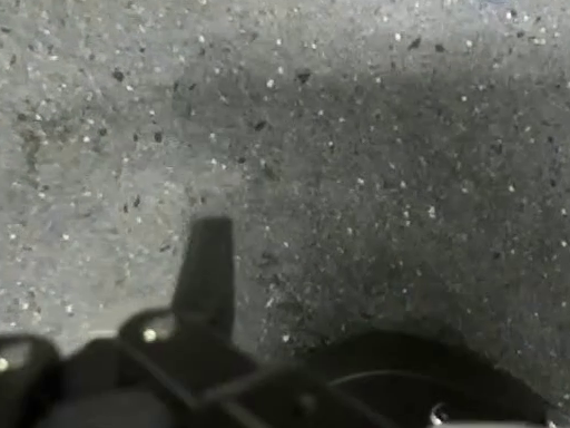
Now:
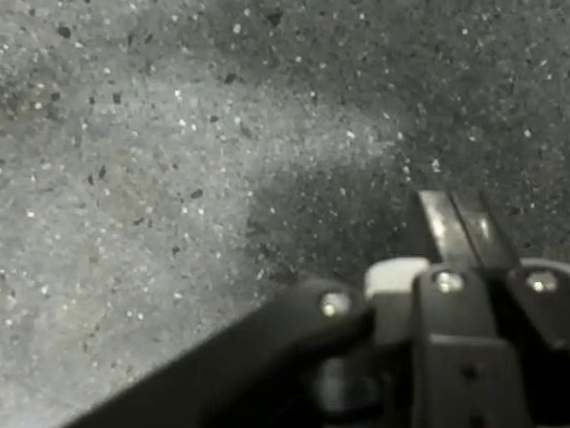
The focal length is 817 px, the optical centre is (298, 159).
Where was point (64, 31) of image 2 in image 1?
[118, 75]
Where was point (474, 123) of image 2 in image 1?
[467, 177]
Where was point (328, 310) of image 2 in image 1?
on the gripper
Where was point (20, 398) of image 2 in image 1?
hidden
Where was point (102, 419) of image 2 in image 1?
on the gripper
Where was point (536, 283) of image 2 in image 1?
on the gripper
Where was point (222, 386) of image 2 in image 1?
on the gripper
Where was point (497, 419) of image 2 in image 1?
on the gripper
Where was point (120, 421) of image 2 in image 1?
on the gripper
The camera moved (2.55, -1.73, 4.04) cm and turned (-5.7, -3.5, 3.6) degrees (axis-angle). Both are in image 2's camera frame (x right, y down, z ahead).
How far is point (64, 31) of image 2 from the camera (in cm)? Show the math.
Match in image 1: (118, 75)
Lens distortion: small
With the camera's turn undone = (118, 75) rotated by (5.7, 3.5, -3.6) degrees = (160, 3)
Disparity in x = 160 − 64 = 96 px
Pixels from centre = 160 − 298 = -138 px
Depth = (focal length × move right − pixels from centre × move ahead) ÷ disparity = (817 × 2.55 − (-138) × 4.04) ÷ 96 = (2083.35 − (-557.52)) ÷ 96 = 2640.87 ÷ 96 = 27.5 cm
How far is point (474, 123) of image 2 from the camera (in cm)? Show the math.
Match in image 1: (467, 177)
Lens distortion: small
With the camera's turn undone = (467, 177) rotated by (5.7, 3.5, -3.6) degrees = (519, 83)
Disparity in x = 519 − 474 = 45 px
Pixels from centre = 519 − 298 = 221 px
Depth = (focal length × move right − pixels from centre × move ahead) ÷ disparity = (817 × 2.55 − 221 × 4.04) ÷ 45 = (2083.35 − 892.84) ÷ 45 = 1190.51 ÷ 45 = 26.5 cm
